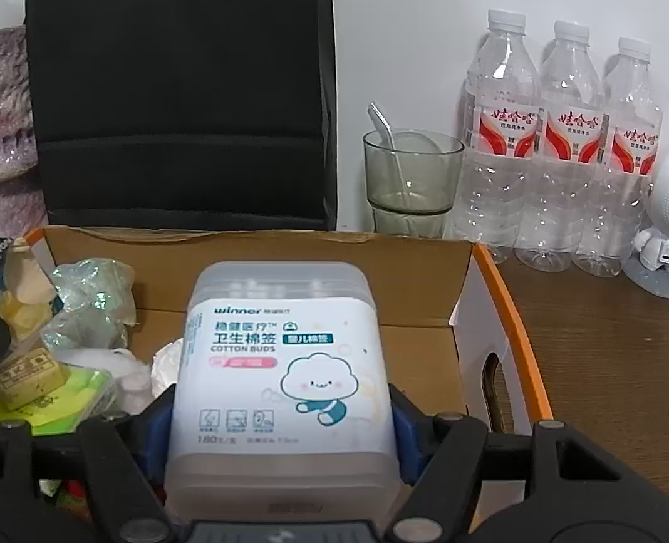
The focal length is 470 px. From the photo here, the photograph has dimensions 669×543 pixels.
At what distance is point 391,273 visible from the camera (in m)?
0.314

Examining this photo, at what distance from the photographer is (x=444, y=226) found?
1.305 ft

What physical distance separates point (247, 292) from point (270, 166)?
0.686ft

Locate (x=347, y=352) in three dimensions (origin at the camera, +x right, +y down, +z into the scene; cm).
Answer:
(0.4, 2.2, 12.3)

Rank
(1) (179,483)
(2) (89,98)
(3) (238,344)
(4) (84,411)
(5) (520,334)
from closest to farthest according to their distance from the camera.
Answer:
(1) (179,483)
(3) (238,344)
(4) (84,411)
(5) (520,334)
(2) (89,98)

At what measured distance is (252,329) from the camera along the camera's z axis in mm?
127

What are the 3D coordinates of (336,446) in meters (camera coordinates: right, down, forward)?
(0.001, 0.041, 0.103)

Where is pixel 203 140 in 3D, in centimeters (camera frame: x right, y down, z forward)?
(-9.6, -9.9, 32.9)

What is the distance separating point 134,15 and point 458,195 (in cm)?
30.0

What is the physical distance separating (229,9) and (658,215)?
1.366ft

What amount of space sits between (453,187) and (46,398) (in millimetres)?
333

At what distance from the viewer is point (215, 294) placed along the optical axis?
13.7cm

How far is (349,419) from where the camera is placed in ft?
0.355

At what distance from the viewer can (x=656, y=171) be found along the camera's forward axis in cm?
36.7

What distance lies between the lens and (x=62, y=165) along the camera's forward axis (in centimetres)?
34.5

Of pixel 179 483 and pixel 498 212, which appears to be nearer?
pixel 179 483

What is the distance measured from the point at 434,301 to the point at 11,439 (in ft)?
0.941

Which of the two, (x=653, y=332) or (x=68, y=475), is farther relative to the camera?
(x=653, y=332)

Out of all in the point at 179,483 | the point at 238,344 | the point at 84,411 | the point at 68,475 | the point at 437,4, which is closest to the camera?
the point at 68,475

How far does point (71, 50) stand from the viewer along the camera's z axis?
300mm

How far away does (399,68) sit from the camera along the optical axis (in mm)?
394

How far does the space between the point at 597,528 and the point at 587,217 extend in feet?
1.331

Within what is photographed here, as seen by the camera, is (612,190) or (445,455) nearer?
(445,455)
